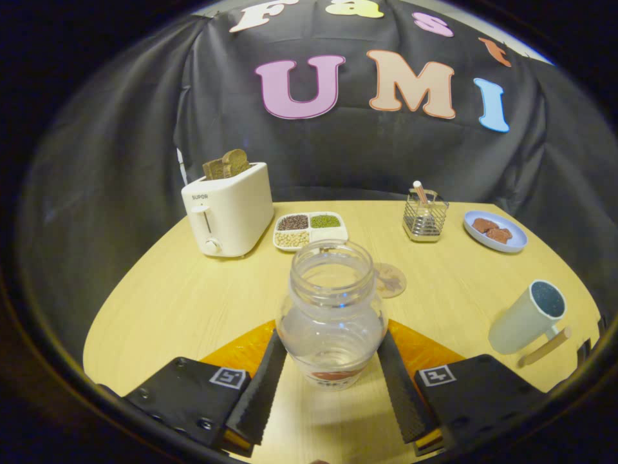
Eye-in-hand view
camera distance pixel <237, 139> minus pixel <257, 258> (centimetres) = 26.6
camera range to pixel <462, 154> (centimetres) = 59.1
pixel <347, 89> camera distance (centimetres) = 52.8
dist pixel <462, 154> to pixel <206, 253> (centimetres) = 89.1
estimated depth of pixel <419, 119> (centimetres) = 55.3
pixel <364, 87> depth from viewpoint (centimetres) = 51.6
